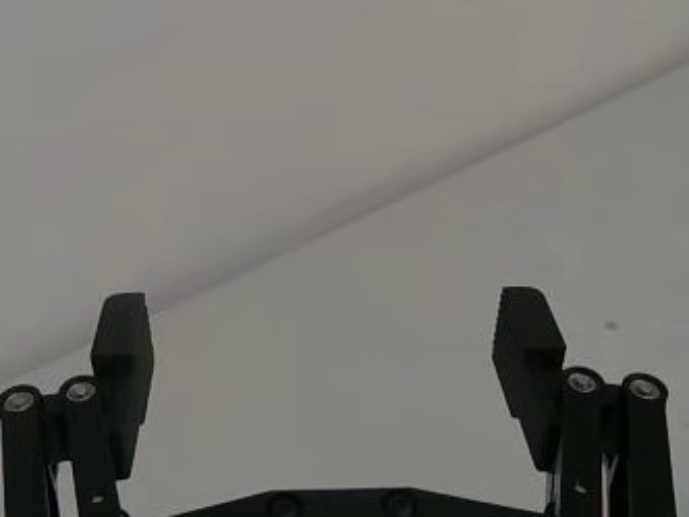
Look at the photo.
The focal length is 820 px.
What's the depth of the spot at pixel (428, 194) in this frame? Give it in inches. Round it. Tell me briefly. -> Maybe 18 inches.
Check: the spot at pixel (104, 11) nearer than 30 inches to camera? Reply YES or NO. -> YES
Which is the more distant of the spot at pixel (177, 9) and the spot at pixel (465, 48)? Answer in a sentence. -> The spot at pixel (465, 48) lies farther out.
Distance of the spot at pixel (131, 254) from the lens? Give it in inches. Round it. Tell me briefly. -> 15 inches or so.
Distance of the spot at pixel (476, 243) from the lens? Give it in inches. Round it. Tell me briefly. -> About 16 inches.
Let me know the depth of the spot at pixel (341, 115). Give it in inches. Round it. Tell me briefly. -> Estimated at 17 inches.
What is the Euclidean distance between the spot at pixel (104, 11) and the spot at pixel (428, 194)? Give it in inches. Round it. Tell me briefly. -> Best guess: 8 inches.
